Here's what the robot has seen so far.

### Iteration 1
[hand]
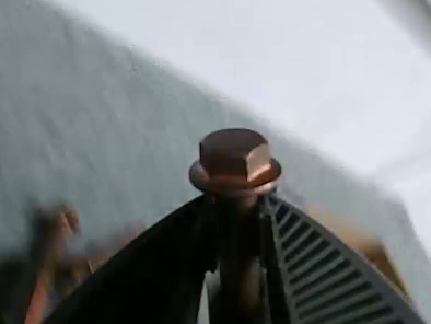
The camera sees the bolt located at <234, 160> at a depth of 12 cm.
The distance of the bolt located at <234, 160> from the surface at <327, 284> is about 4 cm.

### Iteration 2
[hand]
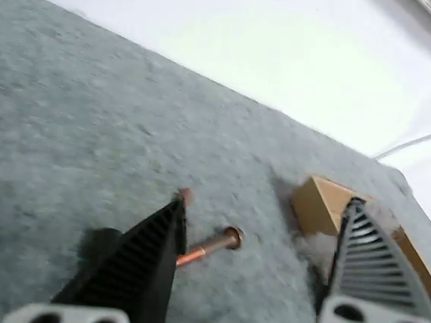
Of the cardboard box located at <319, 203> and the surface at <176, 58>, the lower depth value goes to the cardboard box located at <319, 203>.
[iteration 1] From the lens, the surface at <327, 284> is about 9 cm away.
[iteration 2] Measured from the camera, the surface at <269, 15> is 46 cm away.
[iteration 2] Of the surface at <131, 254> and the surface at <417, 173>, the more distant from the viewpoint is the surface at <417, 173>.
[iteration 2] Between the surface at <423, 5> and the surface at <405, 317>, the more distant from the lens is the surface at <423, 5>.
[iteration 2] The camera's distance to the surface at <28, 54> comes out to 31 cm.
